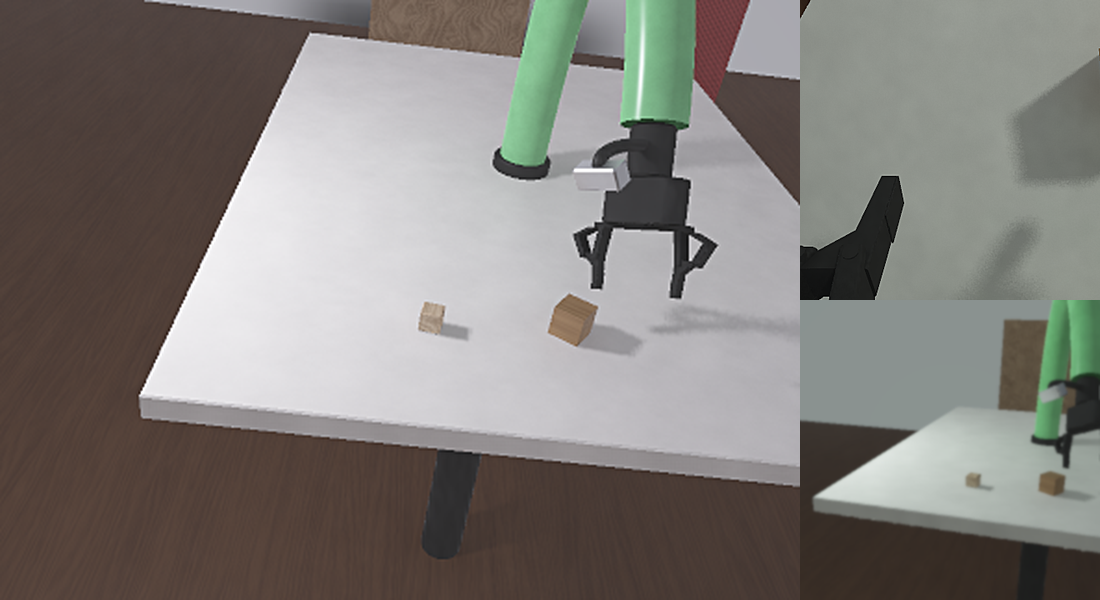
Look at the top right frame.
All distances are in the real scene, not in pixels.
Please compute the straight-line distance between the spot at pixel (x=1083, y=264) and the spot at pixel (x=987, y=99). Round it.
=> 11 centimetres.
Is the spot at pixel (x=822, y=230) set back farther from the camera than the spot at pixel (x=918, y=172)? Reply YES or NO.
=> YES.
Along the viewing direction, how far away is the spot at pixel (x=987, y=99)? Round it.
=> 20 centimetres.
